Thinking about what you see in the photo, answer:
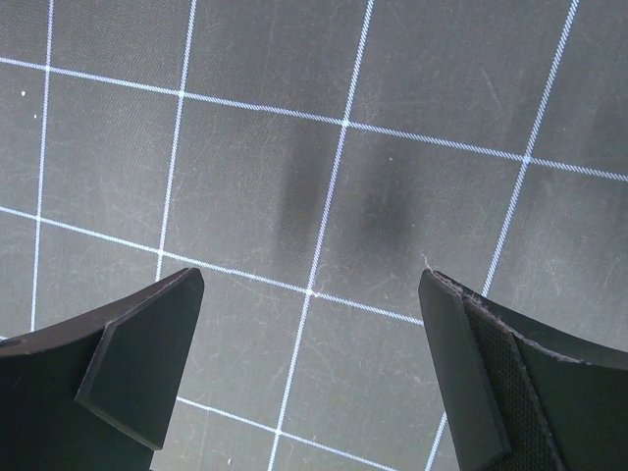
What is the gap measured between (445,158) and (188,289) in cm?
16.1

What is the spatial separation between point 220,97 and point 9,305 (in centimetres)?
24.4

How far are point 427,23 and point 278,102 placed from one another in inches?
3.77

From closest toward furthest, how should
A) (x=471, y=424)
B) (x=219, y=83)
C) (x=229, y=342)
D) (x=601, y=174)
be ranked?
(x=471, y=424)
(x=601, y=174)
(x=219, y=83)
(x=229, y=342)

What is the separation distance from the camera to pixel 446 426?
247 millimetres

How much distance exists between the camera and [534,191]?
21.4 cm

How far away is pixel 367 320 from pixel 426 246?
0.197 feet

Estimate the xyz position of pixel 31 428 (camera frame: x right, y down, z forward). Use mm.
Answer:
(-48, 33, 65)

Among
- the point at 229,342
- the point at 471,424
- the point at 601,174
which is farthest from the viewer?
the point at 229,342

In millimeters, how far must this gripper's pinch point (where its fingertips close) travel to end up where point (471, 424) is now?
73

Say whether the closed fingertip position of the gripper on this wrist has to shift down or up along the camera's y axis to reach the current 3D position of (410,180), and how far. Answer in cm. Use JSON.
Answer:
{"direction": "up", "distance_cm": 5.1}

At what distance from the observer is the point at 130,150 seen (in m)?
0.262

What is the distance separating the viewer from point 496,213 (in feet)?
0.722

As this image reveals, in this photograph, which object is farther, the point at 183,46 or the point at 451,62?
the point at 183,46

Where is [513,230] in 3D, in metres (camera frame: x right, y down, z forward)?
(0.114, -0.003, 0.219)

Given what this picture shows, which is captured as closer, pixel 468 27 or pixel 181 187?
pixel 468 27

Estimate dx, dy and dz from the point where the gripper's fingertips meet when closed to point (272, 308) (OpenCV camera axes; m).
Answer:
(-0.026, 0.031, 0.109)

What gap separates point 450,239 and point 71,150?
0.266 meters

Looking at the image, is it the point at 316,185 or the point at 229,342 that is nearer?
the point at 316,185

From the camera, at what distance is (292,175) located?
241mm

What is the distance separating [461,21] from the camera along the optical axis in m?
0.209

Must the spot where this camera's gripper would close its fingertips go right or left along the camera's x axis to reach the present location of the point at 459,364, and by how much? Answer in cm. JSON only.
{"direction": "right", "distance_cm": 4.4}

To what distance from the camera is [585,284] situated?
0.709ft

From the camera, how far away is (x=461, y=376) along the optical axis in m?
0.109

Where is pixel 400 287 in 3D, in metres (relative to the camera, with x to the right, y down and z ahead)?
(0.053, 0.033, 0.238)

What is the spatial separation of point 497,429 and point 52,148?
0.317m

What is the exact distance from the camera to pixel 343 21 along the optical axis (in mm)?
221
